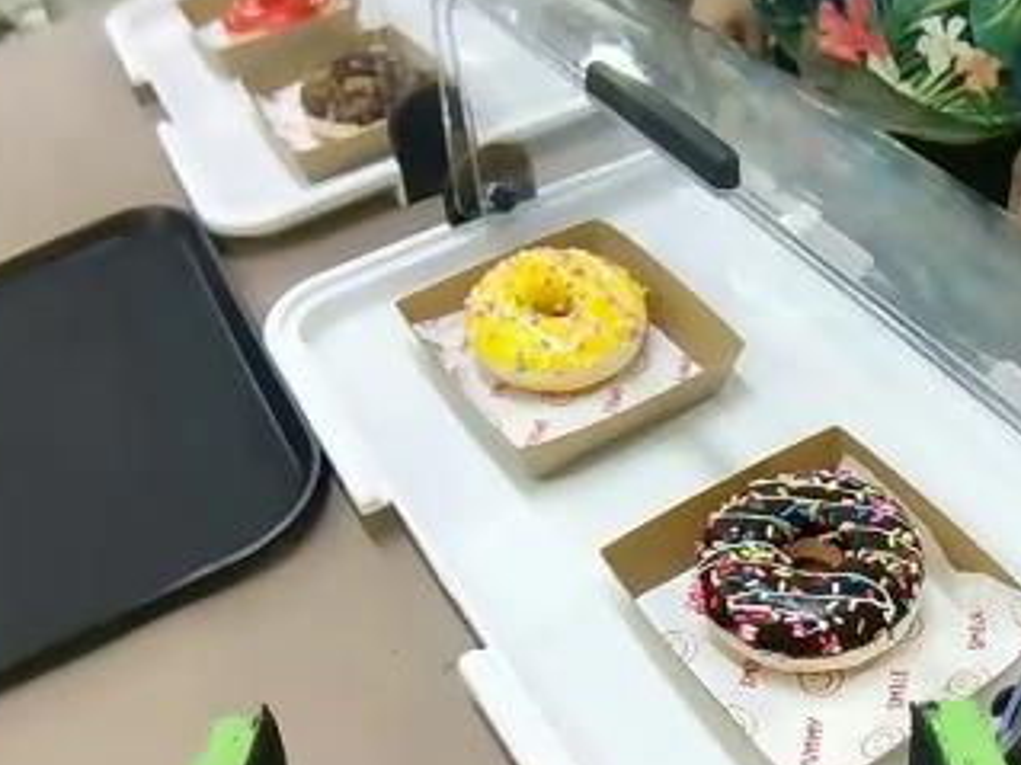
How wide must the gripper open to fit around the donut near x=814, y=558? 91 millimeters
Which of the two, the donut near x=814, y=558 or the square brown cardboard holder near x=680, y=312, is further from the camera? The square brown cardboard holder
